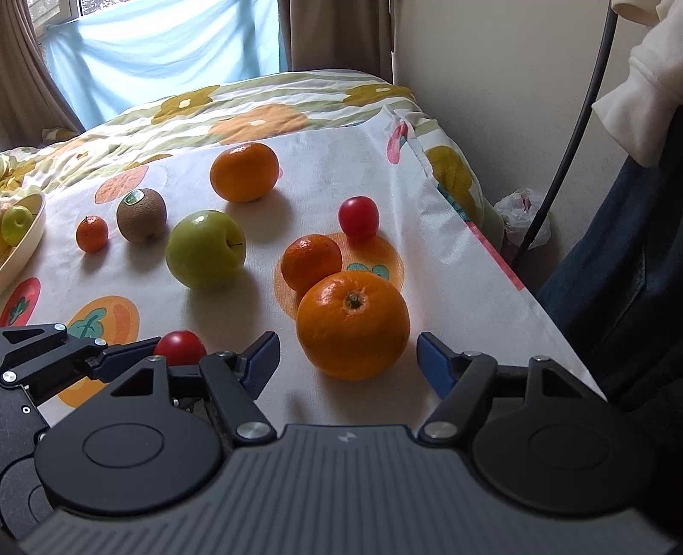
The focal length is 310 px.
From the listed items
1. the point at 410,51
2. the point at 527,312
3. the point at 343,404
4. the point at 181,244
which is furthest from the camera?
the point at 410,51

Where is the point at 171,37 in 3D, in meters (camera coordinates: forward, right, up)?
(1.092, -0.848, 1.106)

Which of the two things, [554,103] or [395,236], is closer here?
[395,236]

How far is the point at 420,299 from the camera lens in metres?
0.180

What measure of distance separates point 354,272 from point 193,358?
0.316 feet

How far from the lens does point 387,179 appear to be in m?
0.291

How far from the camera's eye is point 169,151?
0.748 m

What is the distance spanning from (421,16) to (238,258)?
1208 mm

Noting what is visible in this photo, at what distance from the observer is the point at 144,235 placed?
0.755ft

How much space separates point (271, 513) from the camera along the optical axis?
3.6cm

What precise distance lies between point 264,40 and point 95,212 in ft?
4.690

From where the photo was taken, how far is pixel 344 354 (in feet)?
0.458

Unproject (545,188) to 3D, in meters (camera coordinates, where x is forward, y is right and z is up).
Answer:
(0.634, 0.475, 0.177)

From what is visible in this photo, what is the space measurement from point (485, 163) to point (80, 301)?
0.978 meters

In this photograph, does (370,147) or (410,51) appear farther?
(410,51)

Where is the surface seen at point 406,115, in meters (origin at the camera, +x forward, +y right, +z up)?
(0.735, 0.156, 0.373)

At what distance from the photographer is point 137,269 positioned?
0.741 feet

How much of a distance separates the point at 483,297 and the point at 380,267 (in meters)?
0.091

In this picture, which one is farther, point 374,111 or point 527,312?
point 374,111

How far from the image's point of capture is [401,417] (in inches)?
5.85

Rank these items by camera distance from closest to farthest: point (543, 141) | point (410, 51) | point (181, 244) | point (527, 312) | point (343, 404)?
1. point (527, 312)
2. point (343, 404)
3. point (181, 244)
4. point (543, 141)
5. point (410, 51)

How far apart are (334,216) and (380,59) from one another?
1365mm

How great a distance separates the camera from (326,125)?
2.625ft
